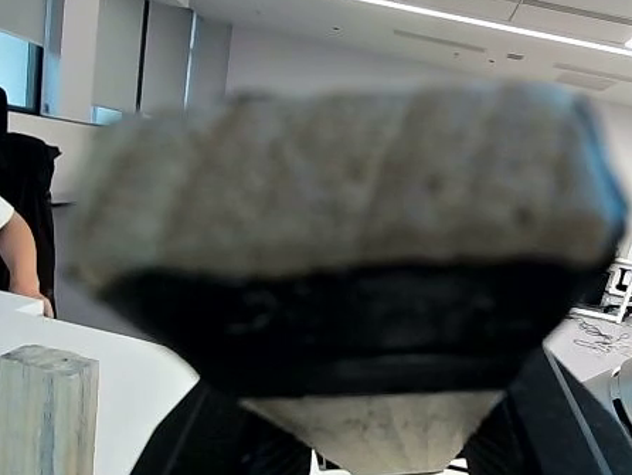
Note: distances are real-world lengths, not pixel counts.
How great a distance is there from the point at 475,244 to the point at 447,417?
3.0 centimetres

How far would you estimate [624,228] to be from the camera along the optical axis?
0.114 feet

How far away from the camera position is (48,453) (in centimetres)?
18.8

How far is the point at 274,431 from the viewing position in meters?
0.063

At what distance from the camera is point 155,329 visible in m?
0.043

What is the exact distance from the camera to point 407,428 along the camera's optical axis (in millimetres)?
58

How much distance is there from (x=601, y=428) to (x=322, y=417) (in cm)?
4.0

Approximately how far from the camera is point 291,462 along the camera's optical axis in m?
0.069

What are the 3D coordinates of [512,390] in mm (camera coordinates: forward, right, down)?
(60, 30, 23)

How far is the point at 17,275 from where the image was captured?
1045mm

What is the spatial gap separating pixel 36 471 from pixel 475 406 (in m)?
0.207

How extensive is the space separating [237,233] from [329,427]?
33mm

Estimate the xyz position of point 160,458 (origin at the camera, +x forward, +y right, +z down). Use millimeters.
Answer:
(61, -21, 31)

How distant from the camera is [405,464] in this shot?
0.083m

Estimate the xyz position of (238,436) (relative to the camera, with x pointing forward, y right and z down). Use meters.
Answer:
(0.060, -0.011, 0.028)

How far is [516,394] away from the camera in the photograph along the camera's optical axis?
0.060 metres
